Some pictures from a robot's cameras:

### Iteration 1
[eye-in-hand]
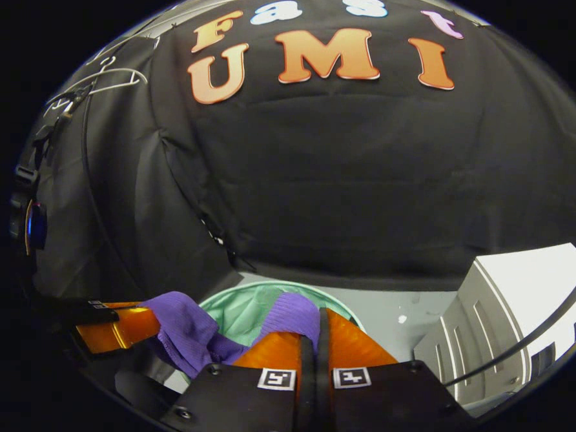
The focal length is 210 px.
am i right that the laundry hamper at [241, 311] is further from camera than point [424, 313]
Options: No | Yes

No

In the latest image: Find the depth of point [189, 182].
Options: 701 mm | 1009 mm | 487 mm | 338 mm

1009 mm


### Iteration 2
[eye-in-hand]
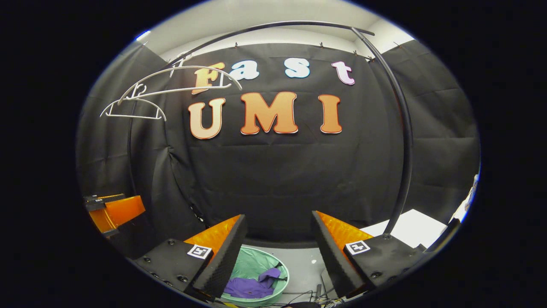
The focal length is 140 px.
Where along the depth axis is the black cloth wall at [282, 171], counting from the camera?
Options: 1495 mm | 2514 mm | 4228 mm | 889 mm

889 mm

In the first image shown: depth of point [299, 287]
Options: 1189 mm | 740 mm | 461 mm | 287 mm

461 mm

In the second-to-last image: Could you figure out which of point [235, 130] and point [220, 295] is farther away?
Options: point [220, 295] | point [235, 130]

point [235, 130]

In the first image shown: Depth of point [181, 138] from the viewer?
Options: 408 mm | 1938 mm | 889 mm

889 mm

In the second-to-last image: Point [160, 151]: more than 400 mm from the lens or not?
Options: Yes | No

Yes

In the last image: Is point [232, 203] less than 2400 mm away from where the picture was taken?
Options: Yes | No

Yes

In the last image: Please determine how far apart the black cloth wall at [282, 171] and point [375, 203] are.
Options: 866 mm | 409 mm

866 mm

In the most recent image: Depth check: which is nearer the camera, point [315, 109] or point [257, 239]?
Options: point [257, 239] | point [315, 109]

point [315, 109]

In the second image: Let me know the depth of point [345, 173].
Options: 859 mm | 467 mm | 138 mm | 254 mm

859 mm

